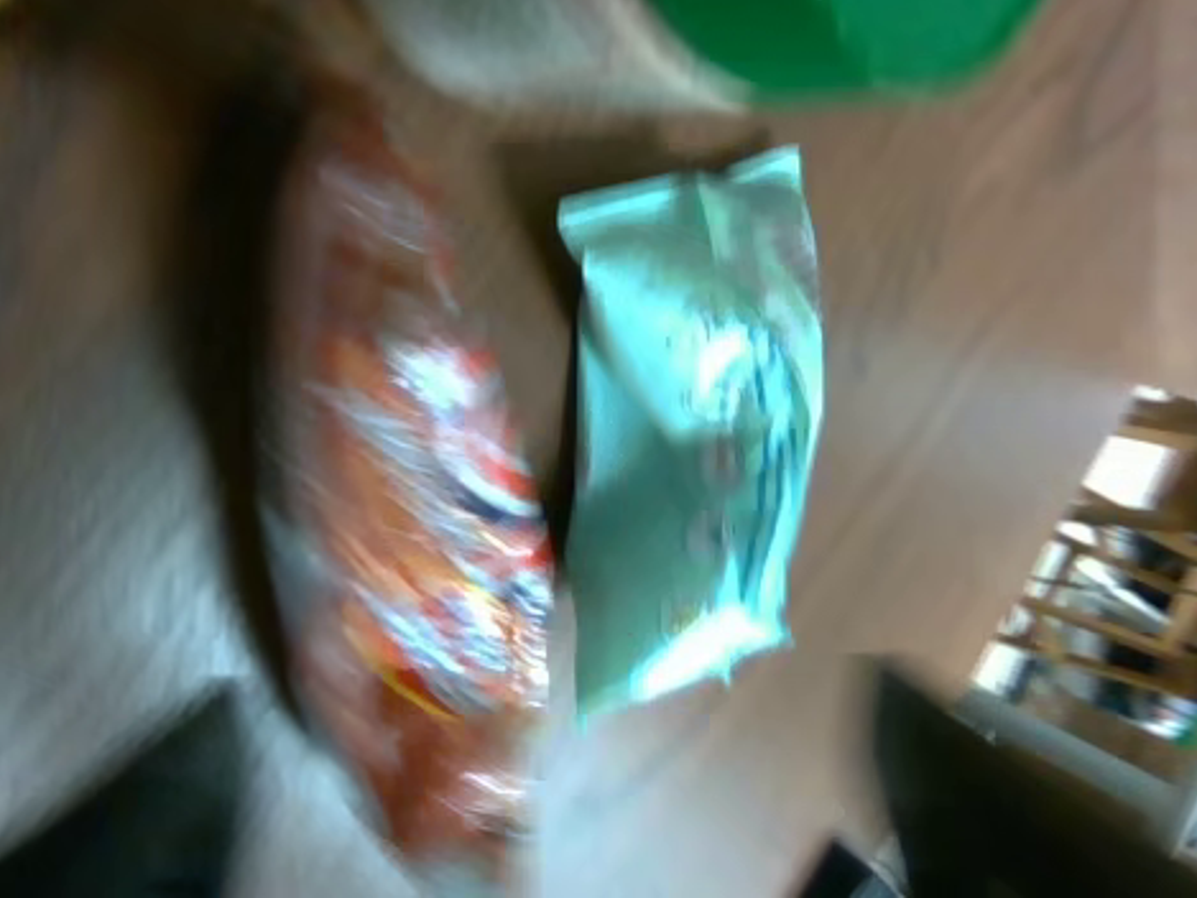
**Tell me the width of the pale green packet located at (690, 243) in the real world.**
5.1 cm, roughly.

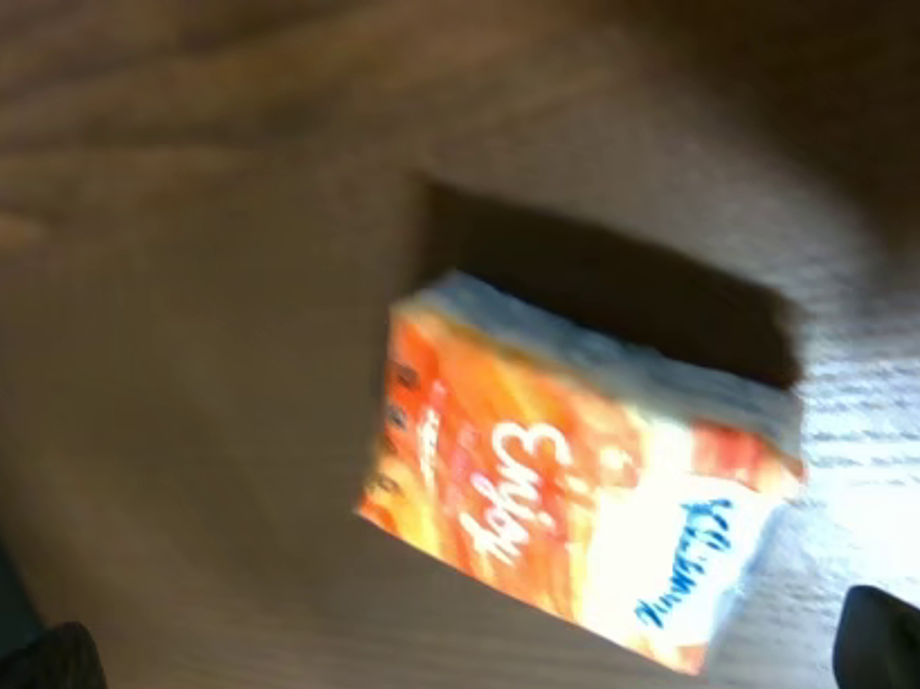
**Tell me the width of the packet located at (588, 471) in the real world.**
6.4 cm, roughly.

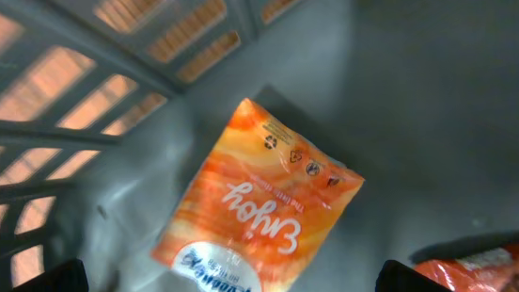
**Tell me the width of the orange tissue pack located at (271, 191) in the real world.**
5.1 cm, roughly.

